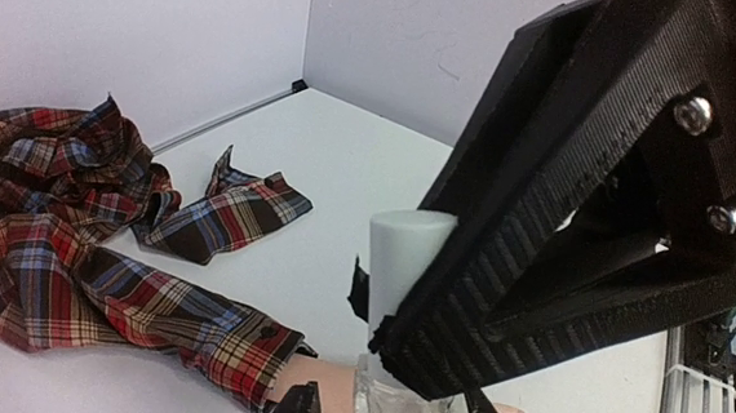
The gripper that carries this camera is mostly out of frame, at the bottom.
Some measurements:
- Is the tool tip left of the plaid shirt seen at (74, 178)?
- no
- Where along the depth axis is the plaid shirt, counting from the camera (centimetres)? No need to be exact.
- ~39 cm
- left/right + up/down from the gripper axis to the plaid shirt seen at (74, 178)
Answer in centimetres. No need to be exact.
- left 34 cm and down 8 cm
